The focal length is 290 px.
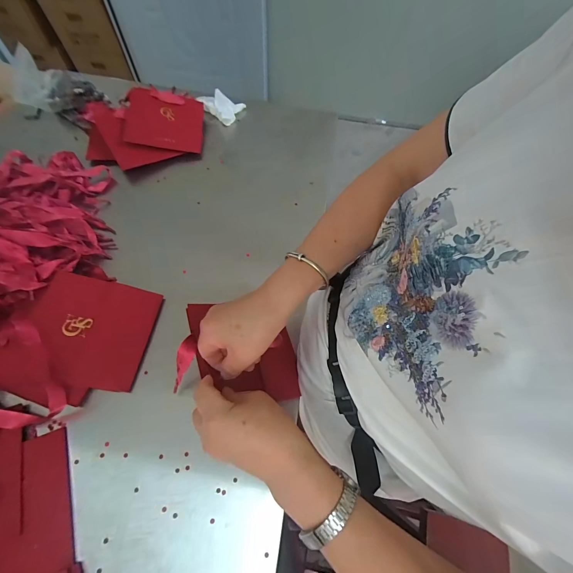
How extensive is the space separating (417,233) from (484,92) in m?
0.140

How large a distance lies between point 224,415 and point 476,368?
196 mm

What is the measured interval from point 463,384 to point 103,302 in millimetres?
430

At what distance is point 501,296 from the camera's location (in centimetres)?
15.4

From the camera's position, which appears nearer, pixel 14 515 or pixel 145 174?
pixel 14 515

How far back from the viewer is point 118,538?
1.026 feet

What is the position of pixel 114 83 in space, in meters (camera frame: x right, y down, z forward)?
(-0.398, -0.470, 0.664)

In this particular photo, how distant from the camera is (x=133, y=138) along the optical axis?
0.547 m

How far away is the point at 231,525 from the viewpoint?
0.324 m

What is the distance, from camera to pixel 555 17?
437 millimetres

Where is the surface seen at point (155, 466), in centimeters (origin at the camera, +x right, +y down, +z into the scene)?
(-15.7, 21.6, 34.3)

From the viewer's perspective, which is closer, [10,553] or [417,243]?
[417,243]

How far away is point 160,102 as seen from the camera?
58.6 cm

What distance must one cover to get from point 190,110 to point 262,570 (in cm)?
76.5

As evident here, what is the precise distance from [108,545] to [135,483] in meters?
0.058

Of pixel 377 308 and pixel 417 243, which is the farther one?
pixel 377 308

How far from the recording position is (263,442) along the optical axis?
24.2cm

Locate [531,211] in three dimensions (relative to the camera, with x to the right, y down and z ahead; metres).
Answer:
(0.128, -0.039, 0.149)

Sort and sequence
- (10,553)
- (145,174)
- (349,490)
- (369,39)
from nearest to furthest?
(349,490) → (10,553) → (369,39) → (145,174)

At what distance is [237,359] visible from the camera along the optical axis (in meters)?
0.283

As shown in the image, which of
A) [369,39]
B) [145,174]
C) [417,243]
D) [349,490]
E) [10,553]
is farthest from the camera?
[145,174]

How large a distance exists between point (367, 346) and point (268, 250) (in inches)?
19.52

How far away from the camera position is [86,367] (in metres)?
0.370
